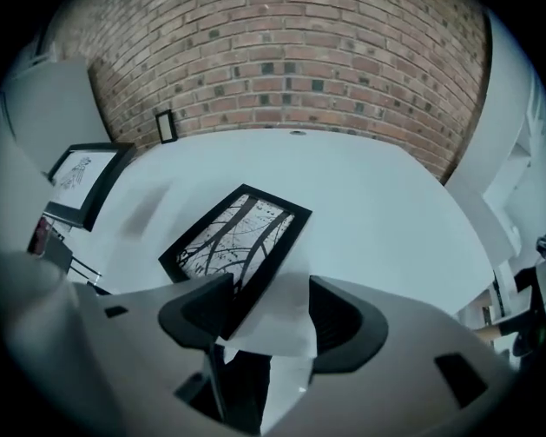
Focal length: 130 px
Q: What's the range from the camera to the surface at (369, 281)?
(A) 25.2 centimetres (B) 11.7 centimetres
A: (B)
Q: How much deeper does the surface at (375, 183) sit in the image than the surface at (198, 241)?
(A) 9.7 centimetres (B) 1.8 centimetres (C) 5.5 centimetres (D) 3.2 centimetres
A: (A)
Q: Camera-to-surface at (353, 239) range?
(A) 39.9 centimetres (B) 14.9 centimetres (C) 65.2 centimetres (D) 24.4 centimetres
A: (B)
Q: In terms of distance from the camera, does the surface at (187, 171) exceed the surface at (391, 219)?
(A) Yes (B) No
A: (A)
Q: Find the distance between the surface at (292, 293) and the camera.
(A) 31.8 centimetres (B) 11.6 centimetres (C) 7.0 centimetres (D) 19.2 centimetres
A: (B)
Q: The surface at (369, 281) is how far from the surface at (353, 239)?
(A) 3.4 centimetres (B) 8.3 centimetres (C) 5.3 centimetres
A: (C)
